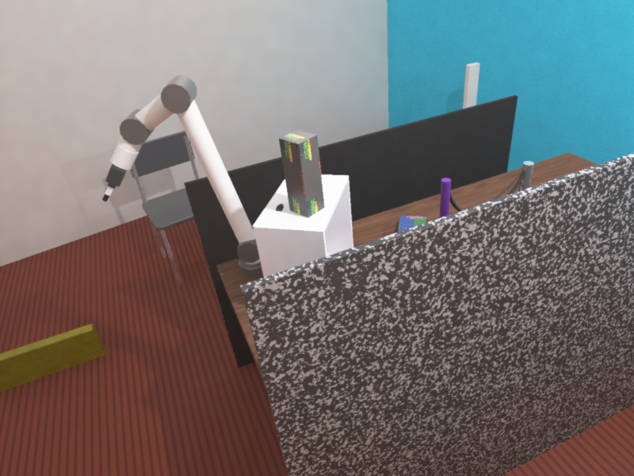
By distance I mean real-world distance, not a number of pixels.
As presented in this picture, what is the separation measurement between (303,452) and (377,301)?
491 millimetres

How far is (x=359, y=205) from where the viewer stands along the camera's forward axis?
222.3 cm

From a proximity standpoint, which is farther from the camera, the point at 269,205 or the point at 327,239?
the point at 327,239

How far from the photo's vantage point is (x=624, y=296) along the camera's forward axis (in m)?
1.507

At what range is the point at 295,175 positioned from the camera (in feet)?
3.923

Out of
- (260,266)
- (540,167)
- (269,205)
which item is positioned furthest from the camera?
(540,167)

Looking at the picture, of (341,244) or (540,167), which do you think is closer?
(341,244)

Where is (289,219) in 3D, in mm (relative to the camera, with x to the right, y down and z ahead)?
(-74, -50, 1251)

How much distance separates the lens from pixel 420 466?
4.998ft

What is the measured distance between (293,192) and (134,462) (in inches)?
61.84

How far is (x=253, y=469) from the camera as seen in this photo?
196.6 centimetres

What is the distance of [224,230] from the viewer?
1998 millimetres

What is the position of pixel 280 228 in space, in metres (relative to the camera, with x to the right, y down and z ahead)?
(-0.097, -0.024, 1.216)

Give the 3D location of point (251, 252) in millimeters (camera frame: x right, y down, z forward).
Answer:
(-215, 48, 1517)

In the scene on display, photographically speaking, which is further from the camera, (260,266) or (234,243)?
(234,243)

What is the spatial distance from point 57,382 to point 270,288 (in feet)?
7.049

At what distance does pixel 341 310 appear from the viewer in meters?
1.016

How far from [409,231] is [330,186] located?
446 millimetres

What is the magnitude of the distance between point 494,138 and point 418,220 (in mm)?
974

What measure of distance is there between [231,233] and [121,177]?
0.689 meters

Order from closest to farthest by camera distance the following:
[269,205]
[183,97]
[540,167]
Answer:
[183,97], [269,205], [540,167]

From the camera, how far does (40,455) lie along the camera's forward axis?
83.57 inches

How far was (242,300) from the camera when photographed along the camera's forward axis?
146.8 centimetres
